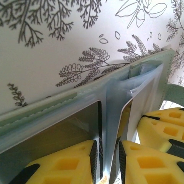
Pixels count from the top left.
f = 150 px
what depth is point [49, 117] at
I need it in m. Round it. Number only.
0.07

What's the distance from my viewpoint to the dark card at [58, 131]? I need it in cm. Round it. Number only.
8

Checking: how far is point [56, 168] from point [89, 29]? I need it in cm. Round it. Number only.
6

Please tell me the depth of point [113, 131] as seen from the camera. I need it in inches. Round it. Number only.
4

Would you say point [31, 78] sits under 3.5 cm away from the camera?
No

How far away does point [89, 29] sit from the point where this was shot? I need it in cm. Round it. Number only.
7

